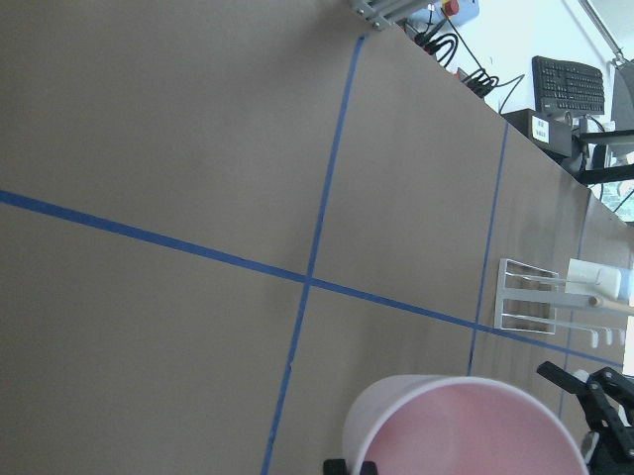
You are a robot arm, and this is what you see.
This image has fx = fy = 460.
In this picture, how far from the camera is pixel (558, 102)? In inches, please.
48.2 inches
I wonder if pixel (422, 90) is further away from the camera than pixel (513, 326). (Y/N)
N
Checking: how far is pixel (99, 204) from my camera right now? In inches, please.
16.5 inches
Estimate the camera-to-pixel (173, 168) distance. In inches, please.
18.2 inches
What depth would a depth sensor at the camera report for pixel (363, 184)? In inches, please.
25.0 inches
